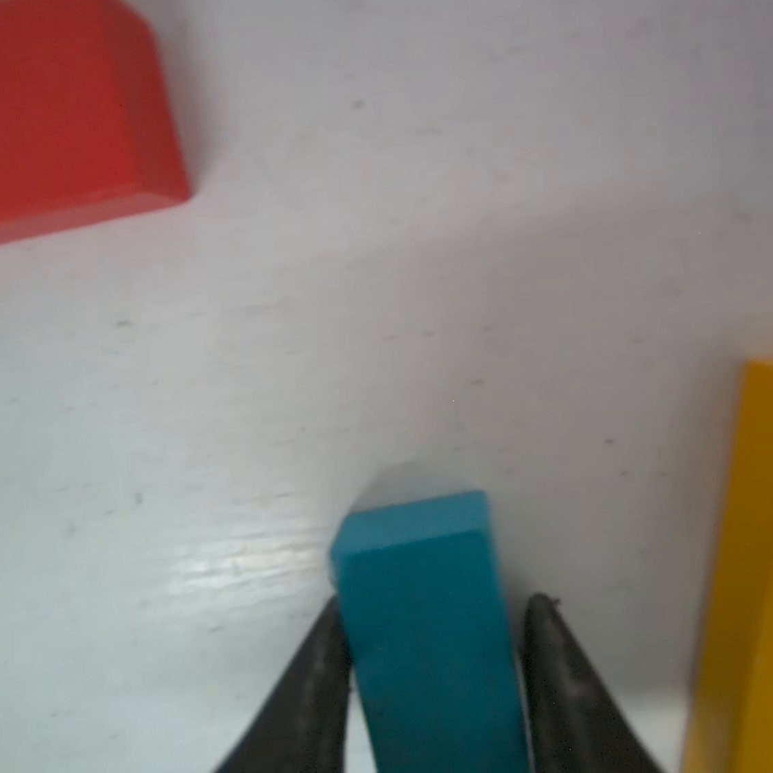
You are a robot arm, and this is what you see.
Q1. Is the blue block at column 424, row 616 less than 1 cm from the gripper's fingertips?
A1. no

